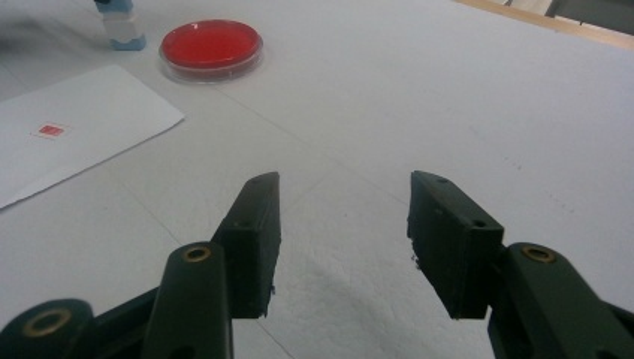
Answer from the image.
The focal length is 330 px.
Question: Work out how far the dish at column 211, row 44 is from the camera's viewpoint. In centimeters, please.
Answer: 25.7 cm.

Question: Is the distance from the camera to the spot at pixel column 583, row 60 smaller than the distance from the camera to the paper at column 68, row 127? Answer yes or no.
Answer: No.

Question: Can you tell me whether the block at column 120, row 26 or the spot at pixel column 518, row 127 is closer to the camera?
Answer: The spot at pixel column 518, row 127.

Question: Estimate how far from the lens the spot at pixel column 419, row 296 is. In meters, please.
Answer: 0.138 m.

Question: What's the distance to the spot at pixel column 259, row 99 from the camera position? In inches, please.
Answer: 9.1 in.

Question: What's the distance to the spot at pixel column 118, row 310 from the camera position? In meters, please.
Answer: 0.060 m.

